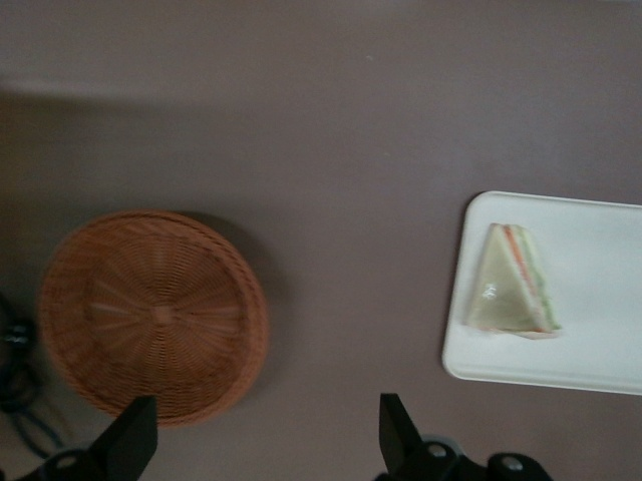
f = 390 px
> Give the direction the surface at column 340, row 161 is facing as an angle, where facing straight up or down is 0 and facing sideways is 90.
Approx. 0°.
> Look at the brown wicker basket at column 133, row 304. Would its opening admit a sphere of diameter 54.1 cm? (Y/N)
N.
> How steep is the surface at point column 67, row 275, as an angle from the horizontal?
Approx. 57°.
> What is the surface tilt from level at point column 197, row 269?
Approx. 6°.
